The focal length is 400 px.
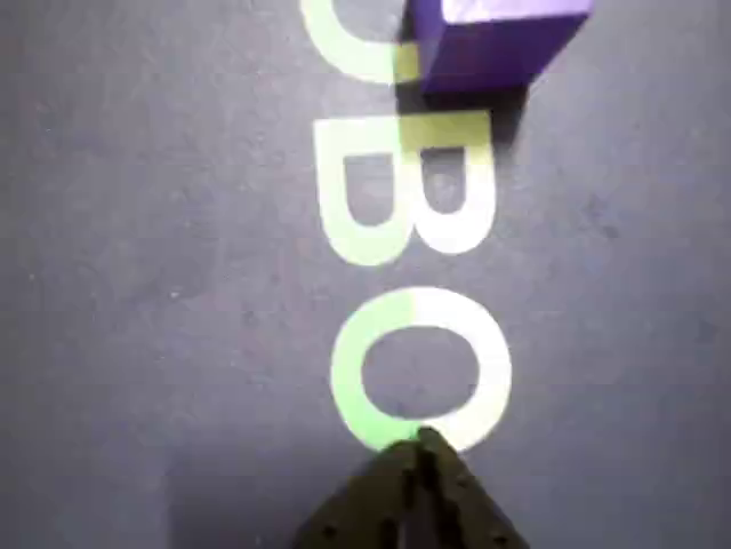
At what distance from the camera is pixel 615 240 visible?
3.43 inches

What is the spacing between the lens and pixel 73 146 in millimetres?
86

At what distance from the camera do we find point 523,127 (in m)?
0.087

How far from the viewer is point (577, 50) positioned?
87mm

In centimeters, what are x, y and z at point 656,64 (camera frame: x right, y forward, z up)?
(6.5, 8.7, 4.8)

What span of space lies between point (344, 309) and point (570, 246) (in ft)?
0.169

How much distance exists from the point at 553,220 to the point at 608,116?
0.084ft

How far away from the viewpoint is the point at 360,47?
0.086 m

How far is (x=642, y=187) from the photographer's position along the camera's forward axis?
87 mm

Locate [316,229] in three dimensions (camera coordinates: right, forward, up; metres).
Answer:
(-0.010, 0.087, 0.011)

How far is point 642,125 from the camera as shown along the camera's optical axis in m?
0.087

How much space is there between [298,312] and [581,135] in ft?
0.239

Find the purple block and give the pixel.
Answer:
(497,41)

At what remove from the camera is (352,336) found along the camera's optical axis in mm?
87

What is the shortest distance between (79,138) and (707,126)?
0.138 meters
